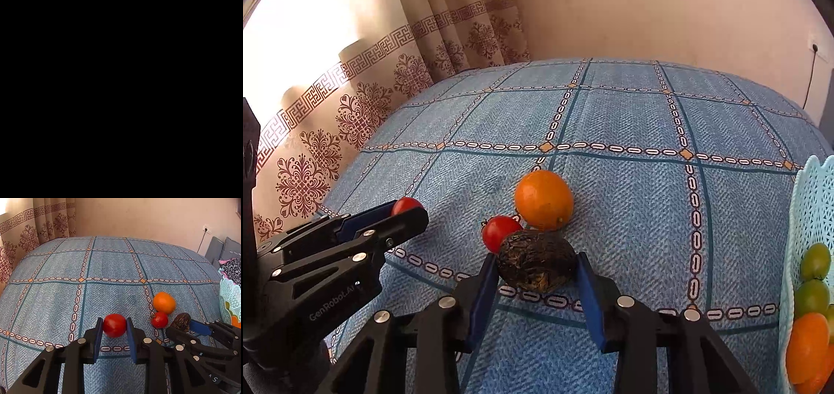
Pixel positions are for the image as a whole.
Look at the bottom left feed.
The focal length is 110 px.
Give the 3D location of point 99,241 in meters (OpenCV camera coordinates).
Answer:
(-0.073, -0.198, 0.343)

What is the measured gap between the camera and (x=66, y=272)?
0.206 metres

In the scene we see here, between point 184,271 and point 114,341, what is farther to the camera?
point 184,271

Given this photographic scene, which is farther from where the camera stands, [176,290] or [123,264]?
[123,264]

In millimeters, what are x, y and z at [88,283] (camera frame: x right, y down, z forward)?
(-59, -23, 193)

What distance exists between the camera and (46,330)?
0.123 meters

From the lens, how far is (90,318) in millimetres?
151

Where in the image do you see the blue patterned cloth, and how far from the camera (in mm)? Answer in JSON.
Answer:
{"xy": [97, 298], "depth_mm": 176}

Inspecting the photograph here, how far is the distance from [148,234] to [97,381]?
46.50 inches

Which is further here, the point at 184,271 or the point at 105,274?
the point at 184,271

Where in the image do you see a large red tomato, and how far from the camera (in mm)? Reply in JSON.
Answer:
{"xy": [114, 325], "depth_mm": 113}

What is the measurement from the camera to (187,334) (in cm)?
10.6

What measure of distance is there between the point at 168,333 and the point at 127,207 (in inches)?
41.52

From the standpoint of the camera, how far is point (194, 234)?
908 mm

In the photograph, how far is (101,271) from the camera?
0.220 m

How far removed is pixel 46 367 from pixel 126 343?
110 millimetres

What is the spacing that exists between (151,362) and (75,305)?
14.3 centimetres

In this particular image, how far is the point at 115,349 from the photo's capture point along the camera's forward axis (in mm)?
128

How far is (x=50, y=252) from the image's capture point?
0.260m
